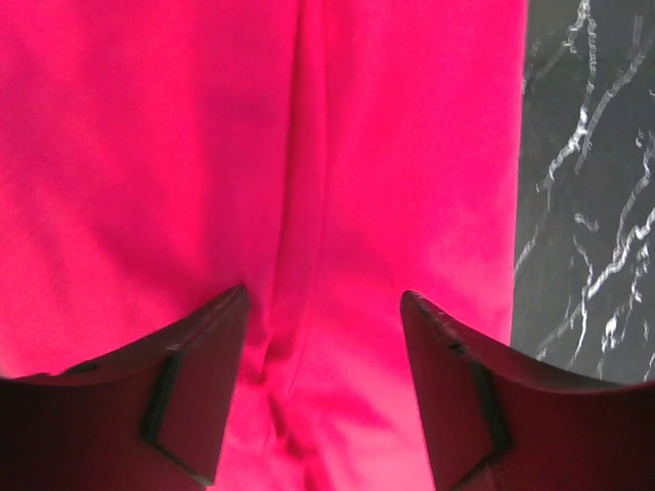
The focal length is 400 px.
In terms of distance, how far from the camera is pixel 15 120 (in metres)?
0.117

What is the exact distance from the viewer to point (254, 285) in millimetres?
146

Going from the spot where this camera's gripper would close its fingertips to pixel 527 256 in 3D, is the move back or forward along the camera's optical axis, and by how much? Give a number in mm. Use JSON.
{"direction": "forward", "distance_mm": 25}

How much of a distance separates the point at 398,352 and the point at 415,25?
0.121 meters

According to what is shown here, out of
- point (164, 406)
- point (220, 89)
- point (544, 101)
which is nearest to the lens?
point (164, 406)

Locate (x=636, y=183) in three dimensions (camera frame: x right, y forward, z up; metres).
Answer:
(0.131, 0.169, 0.028)

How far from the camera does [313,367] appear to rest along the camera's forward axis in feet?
0.529

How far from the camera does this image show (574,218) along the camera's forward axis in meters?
0.170

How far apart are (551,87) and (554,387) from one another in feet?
0.408

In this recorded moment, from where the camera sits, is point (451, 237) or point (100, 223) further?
point (451, 237)

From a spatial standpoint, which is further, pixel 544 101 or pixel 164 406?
pixel 544 101

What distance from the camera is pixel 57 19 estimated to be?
0.111 m

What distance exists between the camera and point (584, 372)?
211mm

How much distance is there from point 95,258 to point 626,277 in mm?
230

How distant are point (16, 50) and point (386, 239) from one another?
0.127 metres

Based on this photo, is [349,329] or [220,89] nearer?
[220,89]

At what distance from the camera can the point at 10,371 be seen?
0.456 feet

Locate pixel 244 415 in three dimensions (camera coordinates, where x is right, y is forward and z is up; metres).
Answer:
(-0.035, 0.164, -0.069)

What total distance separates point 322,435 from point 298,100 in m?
0.136

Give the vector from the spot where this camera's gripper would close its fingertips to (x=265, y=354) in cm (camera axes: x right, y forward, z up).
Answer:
(-2.3, 0.8, -2.2)

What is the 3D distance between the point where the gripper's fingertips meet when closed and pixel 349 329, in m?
0.018

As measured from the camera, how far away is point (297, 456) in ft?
0.574

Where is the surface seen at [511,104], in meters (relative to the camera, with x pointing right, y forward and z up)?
(0.066, 0.143, 0.052)

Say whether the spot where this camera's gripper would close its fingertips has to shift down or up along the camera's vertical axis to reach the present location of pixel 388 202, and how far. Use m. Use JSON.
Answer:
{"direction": "up", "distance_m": 0.037}

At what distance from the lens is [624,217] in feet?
0.574

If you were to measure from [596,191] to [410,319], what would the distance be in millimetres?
100

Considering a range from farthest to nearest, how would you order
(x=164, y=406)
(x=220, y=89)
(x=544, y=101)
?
(x=544, y=101) → (x=220, y=89) → (x=164, y=406)
